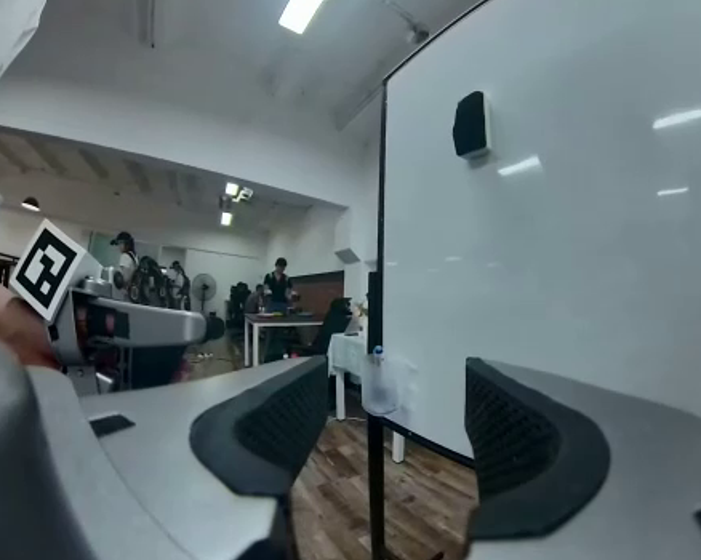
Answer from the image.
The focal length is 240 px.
How far off is the spot at (349,335) from whoever took this picture? Tell me briefly.
=> Looks like 2.04 m.
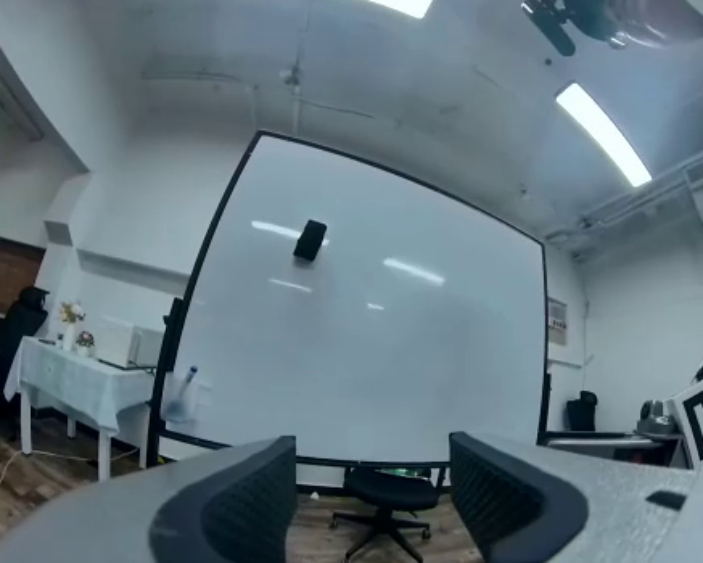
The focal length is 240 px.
How far off is the spot at (563,296) from whoever took this picture? Tell me briefly.
=> Looks like 2.54 m.
